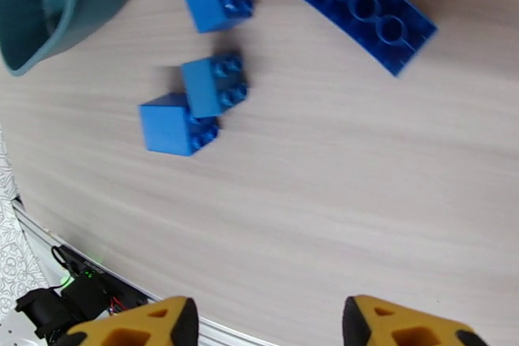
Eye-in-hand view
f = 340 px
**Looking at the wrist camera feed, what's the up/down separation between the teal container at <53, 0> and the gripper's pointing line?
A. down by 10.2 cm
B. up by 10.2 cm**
B. up by 10.2 cm

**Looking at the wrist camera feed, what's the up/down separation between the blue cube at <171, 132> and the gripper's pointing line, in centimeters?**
up by 0.4 cm

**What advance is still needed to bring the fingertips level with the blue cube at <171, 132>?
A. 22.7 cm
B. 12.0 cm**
B. 12.0 cm

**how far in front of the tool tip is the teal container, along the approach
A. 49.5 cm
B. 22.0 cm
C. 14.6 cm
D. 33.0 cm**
B. 22.0 cm

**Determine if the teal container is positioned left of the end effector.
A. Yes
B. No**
A. Yes

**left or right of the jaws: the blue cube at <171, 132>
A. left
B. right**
A. left

